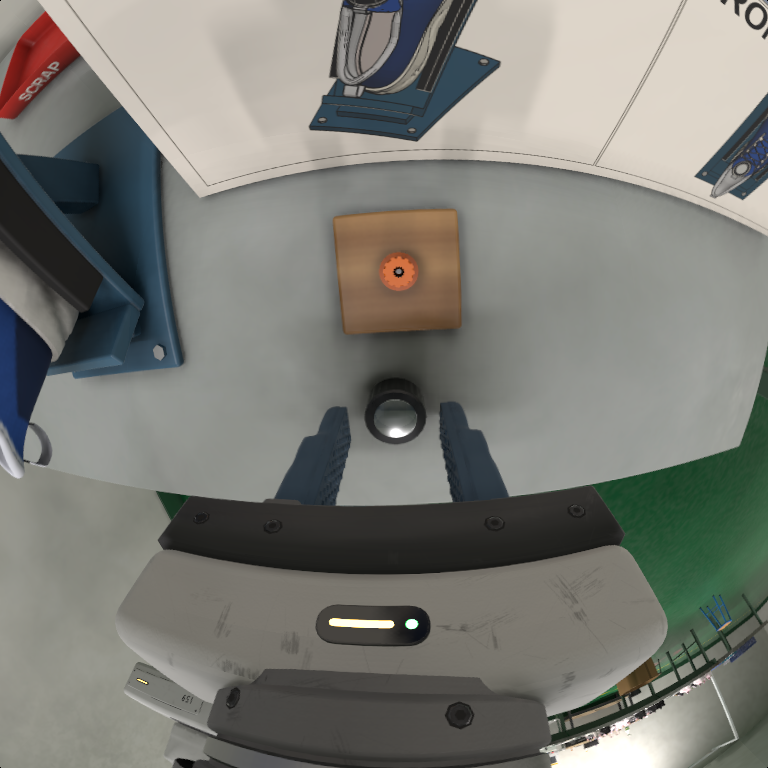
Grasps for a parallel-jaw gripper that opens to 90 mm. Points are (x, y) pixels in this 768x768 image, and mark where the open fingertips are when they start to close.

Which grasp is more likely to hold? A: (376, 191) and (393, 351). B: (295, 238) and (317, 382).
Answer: A

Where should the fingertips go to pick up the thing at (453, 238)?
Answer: [[318, 277], [478, 268]]

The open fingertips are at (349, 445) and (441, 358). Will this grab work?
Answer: Yes

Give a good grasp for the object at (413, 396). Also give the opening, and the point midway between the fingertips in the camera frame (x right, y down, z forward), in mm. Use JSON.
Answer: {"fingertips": [[346, 404], [442, 407]], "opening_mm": 53, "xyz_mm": [6, 12, 179]}

